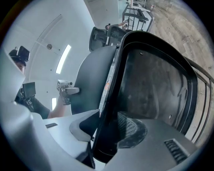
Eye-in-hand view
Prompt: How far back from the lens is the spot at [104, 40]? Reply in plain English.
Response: About 48.8 cm from the camera.

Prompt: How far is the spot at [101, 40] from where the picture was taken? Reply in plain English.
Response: Estimated at 47.8 cm.

